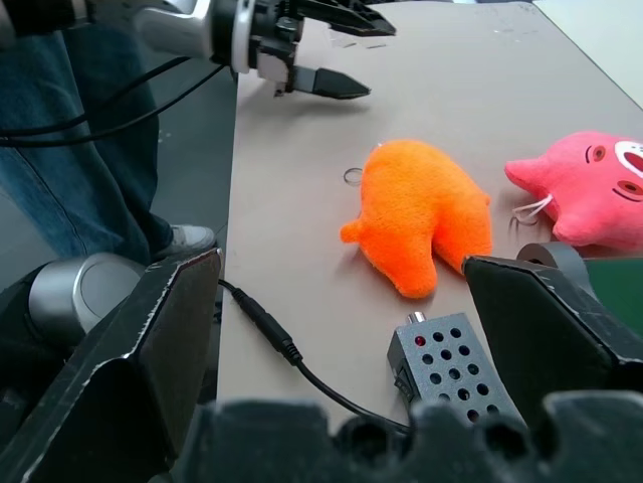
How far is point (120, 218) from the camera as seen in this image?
0.760m

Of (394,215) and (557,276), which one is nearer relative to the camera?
(557,276)

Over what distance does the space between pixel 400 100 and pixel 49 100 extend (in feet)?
1.583

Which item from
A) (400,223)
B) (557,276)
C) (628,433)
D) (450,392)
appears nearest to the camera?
(628,433)

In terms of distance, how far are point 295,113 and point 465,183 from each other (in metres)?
0.188

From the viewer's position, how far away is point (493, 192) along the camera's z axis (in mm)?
309

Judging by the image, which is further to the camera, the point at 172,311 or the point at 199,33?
the point at 199,33

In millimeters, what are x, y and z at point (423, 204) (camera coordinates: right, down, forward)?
(67, -22, 249)

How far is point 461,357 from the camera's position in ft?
0.657

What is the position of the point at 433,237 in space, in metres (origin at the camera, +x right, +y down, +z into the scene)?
(0.076, -0.001, 0.258)

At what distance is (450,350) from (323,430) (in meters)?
0.172

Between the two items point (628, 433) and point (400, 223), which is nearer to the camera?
point (628, 433)

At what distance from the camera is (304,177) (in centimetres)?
32.3

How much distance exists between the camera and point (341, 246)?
279 mm

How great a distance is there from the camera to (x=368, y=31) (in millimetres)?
338

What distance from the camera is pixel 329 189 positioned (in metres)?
0.314

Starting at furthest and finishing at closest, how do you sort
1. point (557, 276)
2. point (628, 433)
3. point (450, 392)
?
point (450, 392), point (557, 276), point (628, 433)

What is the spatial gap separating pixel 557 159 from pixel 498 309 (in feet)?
0.773

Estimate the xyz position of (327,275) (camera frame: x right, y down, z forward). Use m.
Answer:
(0.007, 0.023, 0.263)

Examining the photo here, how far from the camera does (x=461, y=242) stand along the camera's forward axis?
250 millimetres

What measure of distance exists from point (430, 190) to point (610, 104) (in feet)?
0.921

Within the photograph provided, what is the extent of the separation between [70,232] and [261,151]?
49.4cm

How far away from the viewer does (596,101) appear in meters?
0.394
